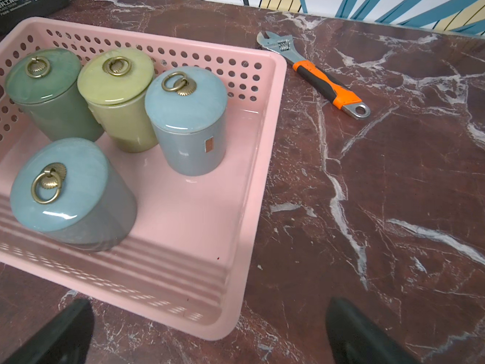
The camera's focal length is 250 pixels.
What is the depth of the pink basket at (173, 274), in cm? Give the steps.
Physical size ≈ 25.6 cm
Opposite edges: (57, 283), (152, 35)
Apparent size = √((152 - 57)² + (283 - 35)²) = 266 px
Depth = focal length · physical size / apparent size = 250 · 25.6 / 266 = 24.1 cm
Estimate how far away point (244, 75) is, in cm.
29.9
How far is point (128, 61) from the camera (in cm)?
24.6
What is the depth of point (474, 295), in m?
0.227
